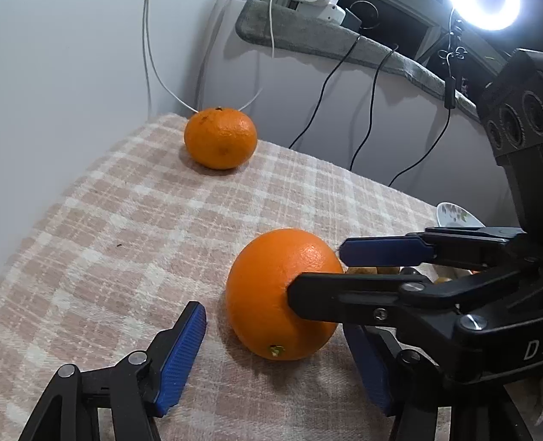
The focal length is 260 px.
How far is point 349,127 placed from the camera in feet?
1.571

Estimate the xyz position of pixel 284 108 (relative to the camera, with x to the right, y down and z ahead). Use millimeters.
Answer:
(24, -215, 470)

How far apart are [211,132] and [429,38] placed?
1271 millimetres

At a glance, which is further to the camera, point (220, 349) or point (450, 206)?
point (450, 206)

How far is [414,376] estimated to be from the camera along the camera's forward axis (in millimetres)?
60

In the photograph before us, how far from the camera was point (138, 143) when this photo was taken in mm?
250

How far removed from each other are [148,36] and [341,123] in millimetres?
377

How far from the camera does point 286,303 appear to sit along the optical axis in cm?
10.5

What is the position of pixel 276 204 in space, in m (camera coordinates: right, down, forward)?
(0.005, -0.015, 0.240)

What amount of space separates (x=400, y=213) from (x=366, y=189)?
0.054 m

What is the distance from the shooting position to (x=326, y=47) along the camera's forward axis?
1.242 feet

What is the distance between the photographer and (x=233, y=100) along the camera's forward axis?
467 mm

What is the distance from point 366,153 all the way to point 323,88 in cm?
16.4

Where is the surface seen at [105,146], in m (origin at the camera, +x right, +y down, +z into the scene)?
(-0.169, -0.078, 0.223)

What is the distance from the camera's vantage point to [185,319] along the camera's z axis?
101 millimetres

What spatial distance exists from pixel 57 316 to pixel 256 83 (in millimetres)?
467

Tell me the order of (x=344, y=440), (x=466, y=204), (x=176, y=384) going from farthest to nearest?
1. (x=466, y=204)
2. (x=344, y=440)
3. (x=176, y=384)

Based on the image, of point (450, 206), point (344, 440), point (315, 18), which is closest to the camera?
point (344, 440)

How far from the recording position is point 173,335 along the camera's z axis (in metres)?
0.088

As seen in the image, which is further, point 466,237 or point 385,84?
point 385,84

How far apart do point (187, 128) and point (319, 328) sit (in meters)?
0.213

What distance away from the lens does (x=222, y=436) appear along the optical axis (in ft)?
0.302

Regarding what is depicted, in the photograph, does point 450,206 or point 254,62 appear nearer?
point 450,206
